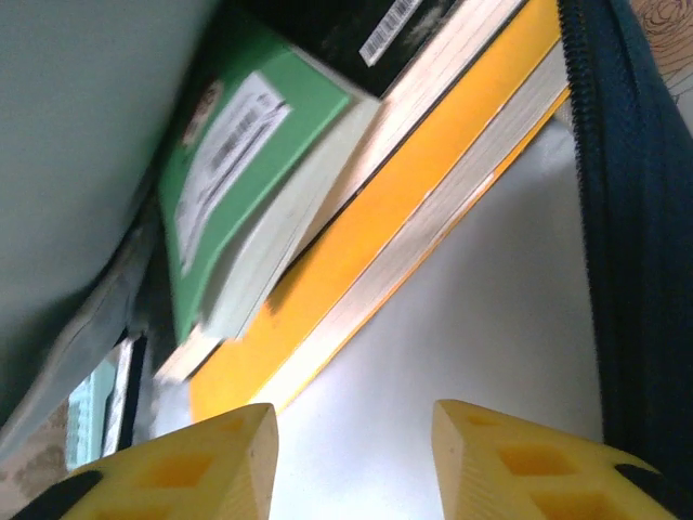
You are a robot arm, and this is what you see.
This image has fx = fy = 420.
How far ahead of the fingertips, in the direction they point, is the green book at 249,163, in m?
0.052 meters
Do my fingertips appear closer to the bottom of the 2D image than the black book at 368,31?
yes
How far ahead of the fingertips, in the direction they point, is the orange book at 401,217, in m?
0.046 meters
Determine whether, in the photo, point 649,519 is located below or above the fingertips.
below
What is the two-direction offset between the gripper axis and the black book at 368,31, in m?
right: 0.005 meters; up: 0.080 meters
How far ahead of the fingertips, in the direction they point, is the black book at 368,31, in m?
0.069 meters
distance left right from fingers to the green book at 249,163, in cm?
left: 2.9 centimeters
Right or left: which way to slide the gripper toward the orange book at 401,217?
right
